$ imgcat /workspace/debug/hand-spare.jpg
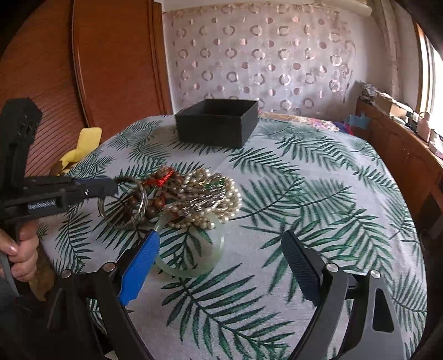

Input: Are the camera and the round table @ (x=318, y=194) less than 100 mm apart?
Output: No
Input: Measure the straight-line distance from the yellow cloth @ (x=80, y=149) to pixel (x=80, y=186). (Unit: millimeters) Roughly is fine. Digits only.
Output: 578
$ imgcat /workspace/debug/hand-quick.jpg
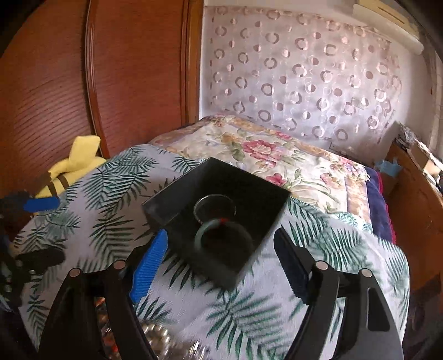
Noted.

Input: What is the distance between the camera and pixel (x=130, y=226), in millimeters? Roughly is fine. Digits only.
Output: 217
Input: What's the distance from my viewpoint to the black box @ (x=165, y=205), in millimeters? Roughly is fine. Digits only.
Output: 206
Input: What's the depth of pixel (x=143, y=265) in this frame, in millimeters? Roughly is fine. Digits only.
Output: 72
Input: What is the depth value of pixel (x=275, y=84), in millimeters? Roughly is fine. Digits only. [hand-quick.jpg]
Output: 1547
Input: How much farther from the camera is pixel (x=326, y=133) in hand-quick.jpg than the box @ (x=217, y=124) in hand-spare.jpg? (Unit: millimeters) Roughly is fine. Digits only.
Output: 1289
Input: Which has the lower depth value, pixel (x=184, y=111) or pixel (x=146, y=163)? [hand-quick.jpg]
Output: pixel (x=146, y=163)
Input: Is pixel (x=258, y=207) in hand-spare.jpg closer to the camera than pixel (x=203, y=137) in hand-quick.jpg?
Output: Yes
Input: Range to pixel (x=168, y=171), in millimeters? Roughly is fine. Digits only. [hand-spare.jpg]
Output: 212
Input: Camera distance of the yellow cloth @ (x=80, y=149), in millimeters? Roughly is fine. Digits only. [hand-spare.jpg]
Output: 492
